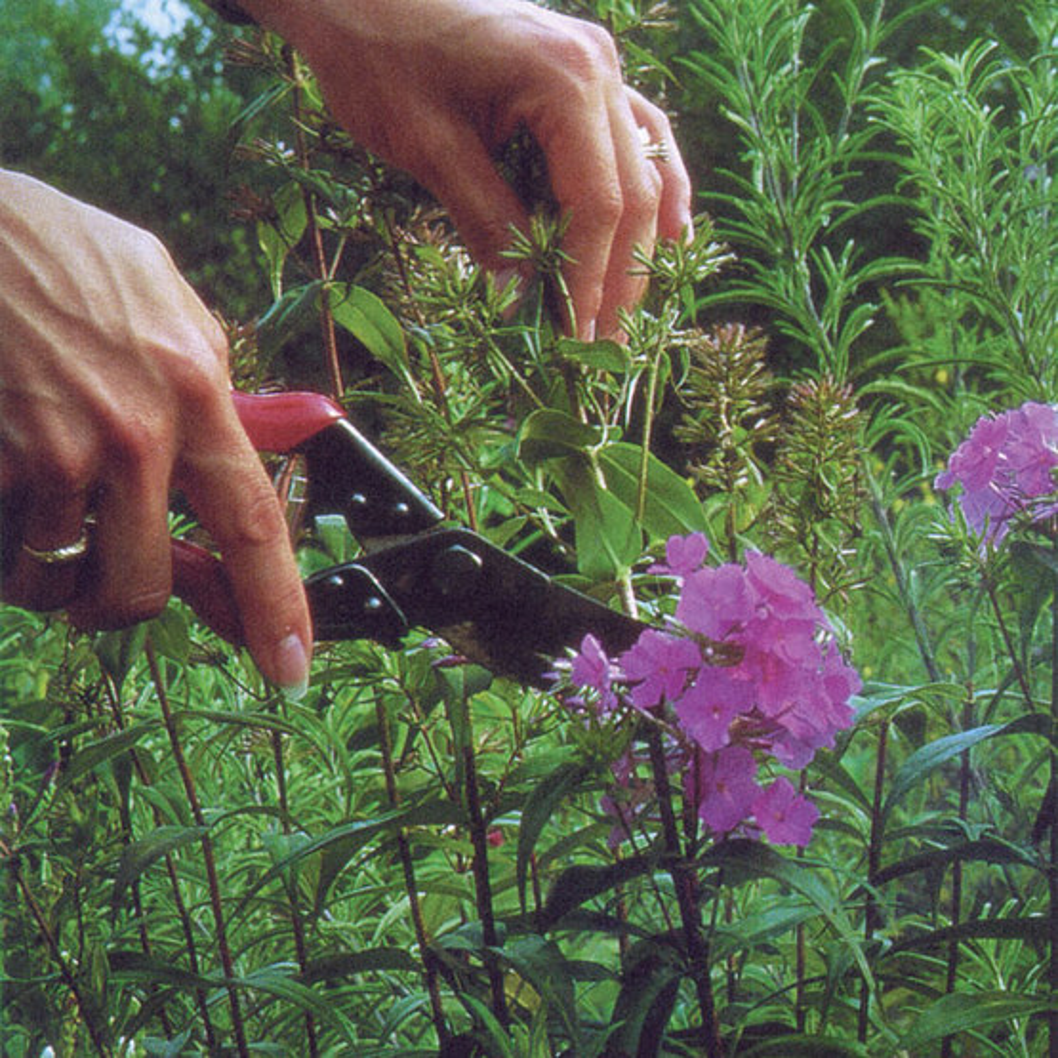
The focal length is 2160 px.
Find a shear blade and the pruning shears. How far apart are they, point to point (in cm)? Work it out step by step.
Shear blade: at (494, 605), depth ≈ 62.5 cm
Pruning shears: at (403, 557), depth ≈ 61.7 cm
Difference in the image plane ≈ 3.0 cm
Depth difference = 62.5 − 61.7 = 0.8 cm
Distance = √(difference in the image plane² + depth difference²) = √(3.0² + 0.8²) = 3.1 cm
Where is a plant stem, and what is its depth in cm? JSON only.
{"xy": [206, 854], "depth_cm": 66.8}
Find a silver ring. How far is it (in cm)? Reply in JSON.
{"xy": [65, 549], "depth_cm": 57.0}
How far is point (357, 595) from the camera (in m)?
0.614
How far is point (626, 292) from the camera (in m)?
0.659
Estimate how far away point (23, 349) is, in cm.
53.8
